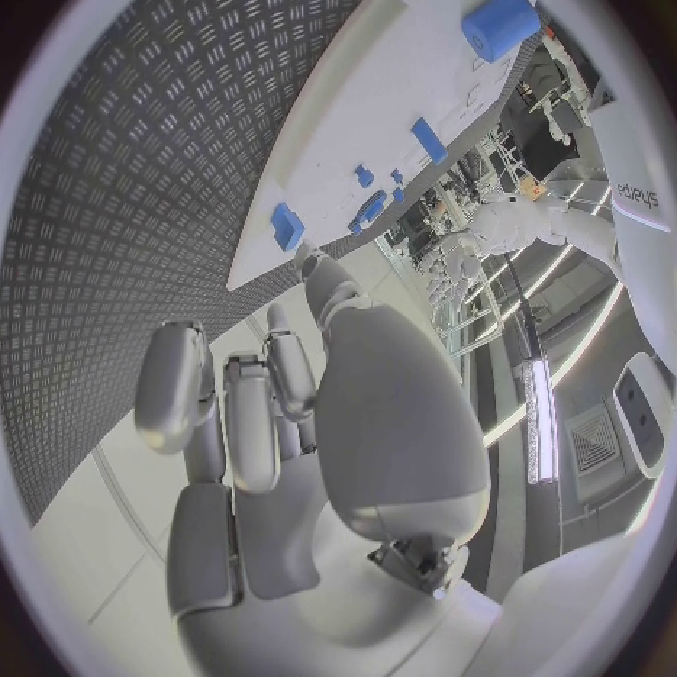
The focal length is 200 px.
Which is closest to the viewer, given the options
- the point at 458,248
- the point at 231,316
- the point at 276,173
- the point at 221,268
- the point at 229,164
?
the point at 229,164

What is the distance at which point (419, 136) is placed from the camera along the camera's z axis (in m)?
0.134

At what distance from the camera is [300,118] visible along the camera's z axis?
0.251ft

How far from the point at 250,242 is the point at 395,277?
1.394 metres

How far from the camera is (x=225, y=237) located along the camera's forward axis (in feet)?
0.395

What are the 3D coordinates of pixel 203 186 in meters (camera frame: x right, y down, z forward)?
(-0.070, -0.064, 0.076)

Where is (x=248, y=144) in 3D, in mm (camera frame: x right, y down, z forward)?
(-47, -82, 77)

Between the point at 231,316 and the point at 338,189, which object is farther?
the point at 231,316

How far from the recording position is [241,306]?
0.255 meters

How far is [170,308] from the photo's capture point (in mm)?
121

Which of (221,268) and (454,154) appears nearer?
(221,268)

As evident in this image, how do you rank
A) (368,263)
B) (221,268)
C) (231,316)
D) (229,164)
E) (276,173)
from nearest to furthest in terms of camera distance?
(229,164) < (276,173) < (221,268) < (231,316) < (368,263)

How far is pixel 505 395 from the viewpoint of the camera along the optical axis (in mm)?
2195

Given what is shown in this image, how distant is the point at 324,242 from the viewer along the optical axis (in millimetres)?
302

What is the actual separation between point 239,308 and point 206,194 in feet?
0.623

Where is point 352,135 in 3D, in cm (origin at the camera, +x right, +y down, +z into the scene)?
(1.0, -10.7, 10.2)

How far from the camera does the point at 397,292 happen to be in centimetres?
142.7

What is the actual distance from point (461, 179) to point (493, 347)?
3.146 metres

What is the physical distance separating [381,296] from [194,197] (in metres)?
1.359

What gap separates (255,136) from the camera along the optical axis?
0.249ft

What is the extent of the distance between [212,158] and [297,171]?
0.165 ft

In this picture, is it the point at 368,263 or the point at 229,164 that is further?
the point at 368,263

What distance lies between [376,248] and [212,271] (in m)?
1.397
